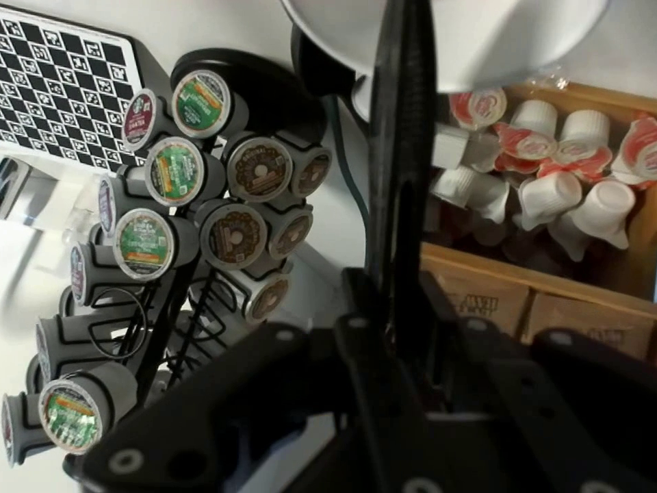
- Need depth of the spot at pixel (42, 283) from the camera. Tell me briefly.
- Around 35.1 inches.
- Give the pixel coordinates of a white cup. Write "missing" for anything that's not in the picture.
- (491, 48)
